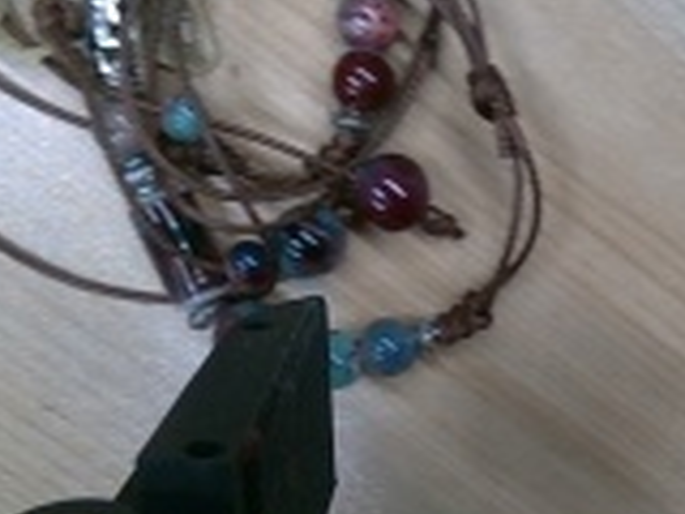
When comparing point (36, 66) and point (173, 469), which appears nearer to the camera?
point (173, 469)

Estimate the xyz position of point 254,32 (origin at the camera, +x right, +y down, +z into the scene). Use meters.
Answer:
(-0.011, -0.029, 0.128)

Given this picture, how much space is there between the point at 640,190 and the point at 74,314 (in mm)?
80

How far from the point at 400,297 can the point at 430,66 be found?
31 mm

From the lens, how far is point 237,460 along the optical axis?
0.070m

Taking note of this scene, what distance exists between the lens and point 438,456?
130 millimetres

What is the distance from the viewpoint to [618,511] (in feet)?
0.417

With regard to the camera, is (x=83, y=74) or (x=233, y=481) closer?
(x=233, y=481)

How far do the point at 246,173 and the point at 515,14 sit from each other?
4.1 centimetres

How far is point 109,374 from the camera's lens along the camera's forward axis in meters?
0.136

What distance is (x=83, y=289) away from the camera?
0.135 m

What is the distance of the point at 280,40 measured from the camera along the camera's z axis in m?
0.127

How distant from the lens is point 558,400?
0.415ft

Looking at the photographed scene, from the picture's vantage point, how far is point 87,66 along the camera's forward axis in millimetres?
124

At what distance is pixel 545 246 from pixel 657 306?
0.69 inches

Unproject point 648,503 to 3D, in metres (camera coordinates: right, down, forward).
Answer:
(0.044, 0.035, 0.126)

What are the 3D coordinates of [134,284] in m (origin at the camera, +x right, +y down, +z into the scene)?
(-0.028, 0.004, 0.134)

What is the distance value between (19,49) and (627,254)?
8.5cm

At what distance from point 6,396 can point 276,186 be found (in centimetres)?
5.1

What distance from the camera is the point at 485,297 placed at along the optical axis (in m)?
0.124

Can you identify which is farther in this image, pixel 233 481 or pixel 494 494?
pixel 494 494
